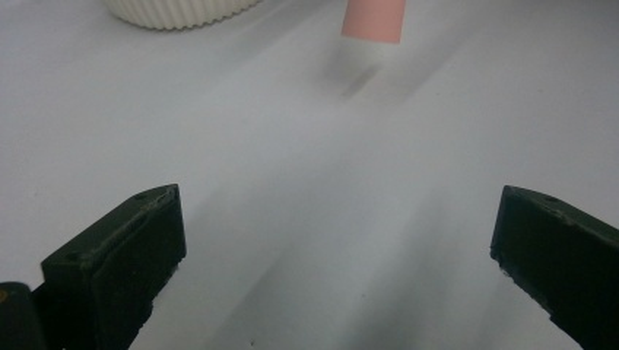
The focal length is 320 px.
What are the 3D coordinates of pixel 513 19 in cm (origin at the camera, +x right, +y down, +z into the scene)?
(14.8, -11.3, 22.8)

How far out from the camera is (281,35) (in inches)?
8.63

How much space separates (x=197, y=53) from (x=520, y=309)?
0.729 feet

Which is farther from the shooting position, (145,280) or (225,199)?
(225,199)

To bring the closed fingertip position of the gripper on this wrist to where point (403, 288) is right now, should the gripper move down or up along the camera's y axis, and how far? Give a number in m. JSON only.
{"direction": "down", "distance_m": 0.037}

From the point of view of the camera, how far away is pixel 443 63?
20.2 cm

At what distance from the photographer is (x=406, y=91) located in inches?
7.39

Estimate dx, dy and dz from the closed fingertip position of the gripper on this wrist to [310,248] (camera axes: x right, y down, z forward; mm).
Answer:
(-9, 24, 21)

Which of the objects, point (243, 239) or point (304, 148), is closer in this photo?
point (243, 239)

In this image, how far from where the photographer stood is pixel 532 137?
16.7 centimetres

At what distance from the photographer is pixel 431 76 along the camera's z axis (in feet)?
0.639

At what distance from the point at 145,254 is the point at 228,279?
0.062 metres

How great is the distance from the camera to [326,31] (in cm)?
22.2

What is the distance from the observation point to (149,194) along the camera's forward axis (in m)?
0.082

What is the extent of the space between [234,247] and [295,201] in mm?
34

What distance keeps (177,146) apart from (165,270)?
0.100m

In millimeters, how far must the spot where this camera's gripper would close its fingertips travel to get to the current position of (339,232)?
31

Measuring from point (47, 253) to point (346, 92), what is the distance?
0.166 metres

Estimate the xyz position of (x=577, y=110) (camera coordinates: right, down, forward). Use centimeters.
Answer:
(15.2, -3.7, 17.8)

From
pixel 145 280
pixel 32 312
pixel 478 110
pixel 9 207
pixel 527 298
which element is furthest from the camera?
pixel 478 110

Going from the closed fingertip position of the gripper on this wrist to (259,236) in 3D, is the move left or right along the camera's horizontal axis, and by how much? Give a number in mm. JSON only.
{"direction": "left", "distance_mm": 31}

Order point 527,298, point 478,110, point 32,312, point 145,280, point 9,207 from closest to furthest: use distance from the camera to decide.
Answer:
point 32,312 → point 145,280 → point 527,298 → point 9,207 → point 478,110

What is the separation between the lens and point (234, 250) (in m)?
0.134

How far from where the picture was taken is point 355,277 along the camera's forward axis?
0.419ft

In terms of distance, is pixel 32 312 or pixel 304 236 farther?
pixel 304 236

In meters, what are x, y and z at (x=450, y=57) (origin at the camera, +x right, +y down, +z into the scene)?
(0.091, -0.077, 0.205)

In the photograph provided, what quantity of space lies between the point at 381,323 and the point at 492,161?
99mm
